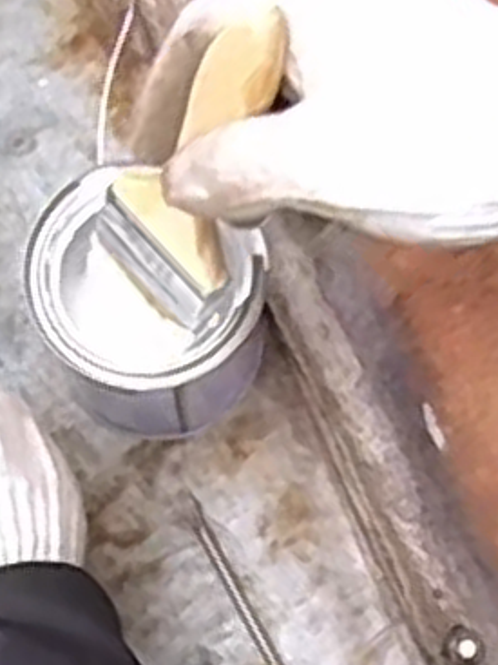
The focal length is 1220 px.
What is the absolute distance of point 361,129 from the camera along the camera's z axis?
1.196ft

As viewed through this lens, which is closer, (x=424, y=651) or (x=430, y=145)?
(x=430, y=145)

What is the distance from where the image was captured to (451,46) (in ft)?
1.218

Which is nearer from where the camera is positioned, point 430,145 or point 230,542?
point 430,145

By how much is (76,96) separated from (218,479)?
0.194 meters

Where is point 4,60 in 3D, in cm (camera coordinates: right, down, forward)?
(-11.5, -12.7, 59.0)

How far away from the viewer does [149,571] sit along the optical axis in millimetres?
518

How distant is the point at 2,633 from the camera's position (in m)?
0.348

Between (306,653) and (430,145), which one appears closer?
(430,145)

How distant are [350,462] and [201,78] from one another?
7.98 inches

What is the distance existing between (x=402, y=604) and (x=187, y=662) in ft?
0.307

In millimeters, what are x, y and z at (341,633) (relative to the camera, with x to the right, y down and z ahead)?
(39, 127, 509)

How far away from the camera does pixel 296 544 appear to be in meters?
0.522

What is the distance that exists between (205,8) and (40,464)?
0.156 metres

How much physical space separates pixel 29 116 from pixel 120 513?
0.192 meters

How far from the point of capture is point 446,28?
1.223 ft

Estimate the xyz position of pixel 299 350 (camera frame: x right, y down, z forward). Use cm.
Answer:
(2.2, 0.8, 53.9)

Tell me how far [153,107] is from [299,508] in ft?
0.656

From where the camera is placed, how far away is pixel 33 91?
58.5cm

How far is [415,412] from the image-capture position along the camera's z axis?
1.686ft

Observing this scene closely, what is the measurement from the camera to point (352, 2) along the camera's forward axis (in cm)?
37.5
